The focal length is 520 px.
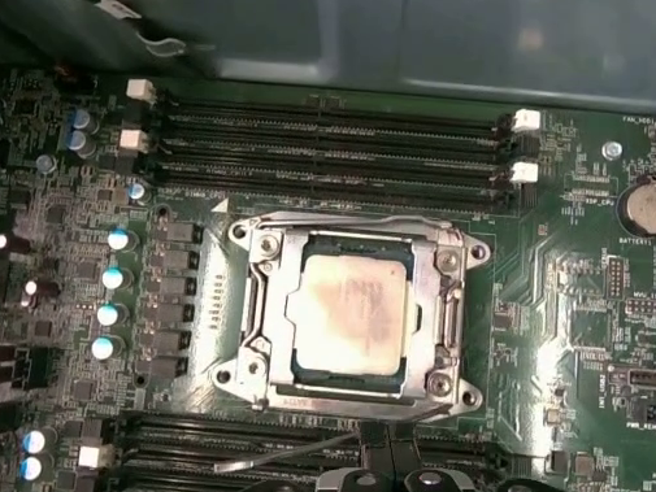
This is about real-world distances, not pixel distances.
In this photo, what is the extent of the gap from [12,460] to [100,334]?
0.185ft

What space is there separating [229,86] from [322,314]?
101 mm

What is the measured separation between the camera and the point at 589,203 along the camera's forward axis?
199mm

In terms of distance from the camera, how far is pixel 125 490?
0.19 meters

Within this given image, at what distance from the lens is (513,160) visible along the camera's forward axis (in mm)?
191

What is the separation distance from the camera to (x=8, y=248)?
200 millimetres

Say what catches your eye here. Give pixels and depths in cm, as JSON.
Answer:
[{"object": "cpu cover", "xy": [444, 307], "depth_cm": 19.1}]

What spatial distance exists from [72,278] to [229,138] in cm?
8.3

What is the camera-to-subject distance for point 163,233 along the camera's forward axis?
0.677 ft

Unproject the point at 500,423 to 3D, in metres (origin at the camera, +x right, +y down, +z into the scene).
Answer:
(0.065, 0.067, 0.191)

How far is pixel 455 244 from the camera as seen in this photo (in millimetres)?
197

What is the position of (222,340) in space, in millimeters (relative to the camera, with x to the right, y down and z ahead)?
(-40, 36, 200)

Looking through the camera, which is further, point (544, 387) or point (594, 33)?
point (544, 387)

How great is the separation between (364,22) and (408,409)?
13.7 centimetres

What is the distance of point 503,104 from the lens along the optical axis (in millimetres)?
205

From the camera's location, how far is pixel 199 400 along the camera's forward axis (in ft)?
0.65

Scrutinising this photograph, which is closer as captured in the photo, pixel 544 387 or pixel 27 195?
pixel 544 387

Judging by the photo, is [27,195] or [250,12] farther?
[27,195]
